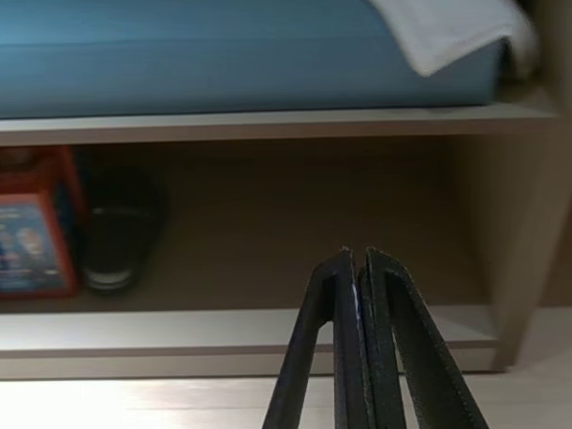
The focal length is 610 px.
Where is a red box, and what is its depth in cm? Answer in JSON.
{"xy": [13, 204], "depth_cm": 84.4}
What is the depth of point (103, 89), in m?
0.631
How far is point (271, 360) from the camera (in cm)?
89.2
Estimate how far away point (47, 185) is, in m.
0.856
